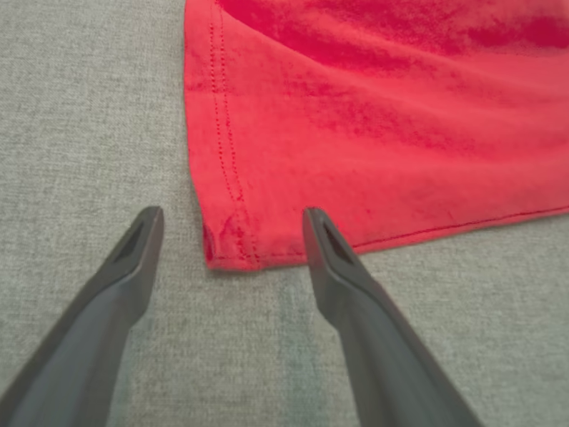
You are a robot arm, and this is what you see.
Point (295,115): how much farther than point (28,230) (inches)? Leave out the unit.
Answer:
2.0
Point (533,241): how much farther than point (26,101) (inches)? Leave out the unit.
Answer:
1.6
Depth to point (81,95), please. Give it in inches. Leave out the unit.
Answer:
5.1
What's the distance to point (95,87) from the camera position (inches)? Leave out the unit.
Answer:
5.2
